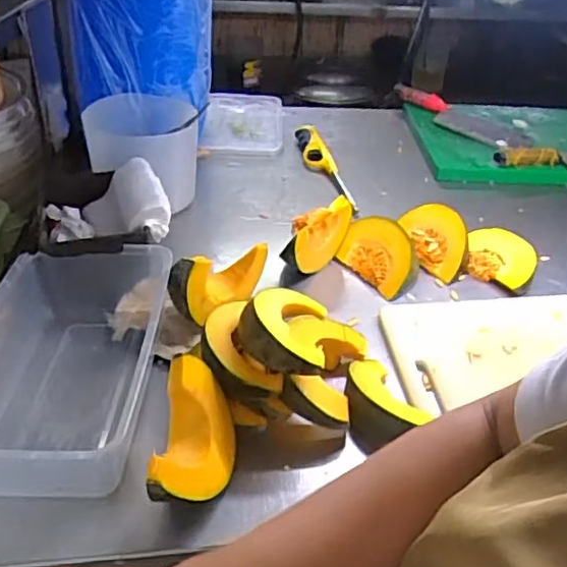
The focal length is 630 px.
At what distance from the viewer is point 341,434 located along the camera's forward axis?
598 mm

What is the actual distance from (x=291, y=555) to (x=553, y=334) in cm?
47.9

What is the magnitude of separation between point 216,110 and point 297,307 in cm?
72.1

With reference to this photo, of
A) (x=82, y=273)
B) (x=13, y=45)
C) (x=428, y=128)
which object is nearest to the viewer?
(x=82, y=273)

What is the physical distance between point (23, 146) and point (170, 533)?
79.4cm

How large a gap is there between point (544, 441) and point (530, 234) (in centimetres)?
72.2

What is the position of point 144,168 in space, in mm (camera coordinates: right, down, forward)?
(-179, -148, 807)

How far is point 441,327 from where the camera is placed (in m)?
0.714

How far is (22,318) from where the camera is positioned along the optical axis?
0.724 metres

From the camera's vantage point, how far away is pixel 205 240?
36.24 inches

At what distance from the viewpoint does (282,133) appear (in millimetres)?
1198

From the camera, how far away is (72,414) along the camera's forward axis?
613mm

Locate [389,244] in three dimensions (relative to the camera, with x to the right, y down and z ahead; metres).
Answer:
(0.138, -0.050, 0.808)

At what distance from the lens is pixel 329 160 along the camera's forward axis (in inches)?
42.26

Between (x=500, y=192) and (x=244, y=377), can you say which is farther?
(x=500, y=192)

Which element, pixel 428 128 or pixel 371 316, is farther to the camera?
pixel 428 128

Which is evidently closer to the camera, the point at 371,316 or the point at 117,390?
the point at 117,390

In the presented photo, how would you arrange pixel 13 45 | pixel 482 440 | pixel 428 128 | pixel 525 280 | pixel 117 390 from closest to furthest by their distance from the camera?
1. pixel 482 440
2. pixel 117 390
3. pixel 525 280
4. pixel 13 45
5. pixel 428 128

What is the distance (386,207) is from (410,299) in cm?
26.3

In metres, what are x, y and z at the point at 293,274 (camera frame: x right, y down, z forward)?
(0.013, -0.012, 0.804)

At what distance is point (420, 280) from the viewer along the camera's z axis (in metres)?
0.806

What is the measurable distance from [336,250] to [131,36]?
42.2 centimetres

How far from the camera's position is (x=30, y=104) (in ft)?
3.609
